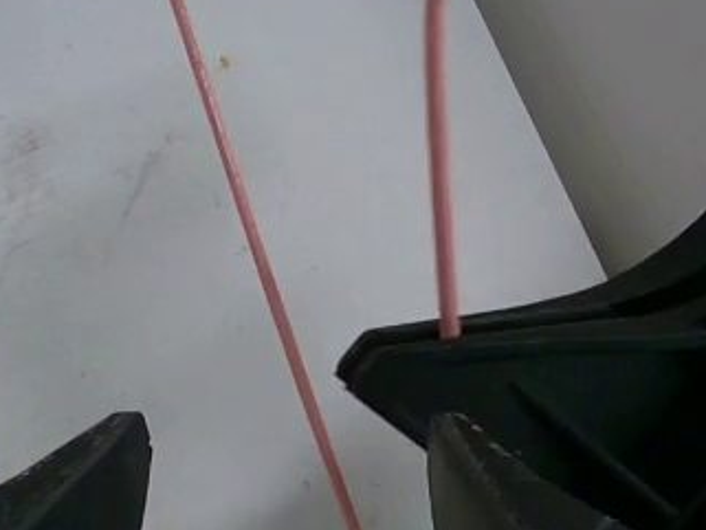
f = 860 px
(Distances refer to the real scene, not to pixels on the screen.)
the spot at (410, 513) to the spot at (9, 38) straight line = 276 mm
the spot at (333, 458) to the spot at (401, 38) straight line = 256 mm
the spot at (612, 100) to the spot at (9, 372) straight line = 441 mm
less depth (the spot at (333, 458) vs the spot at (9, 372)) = The spot at (9, 372)
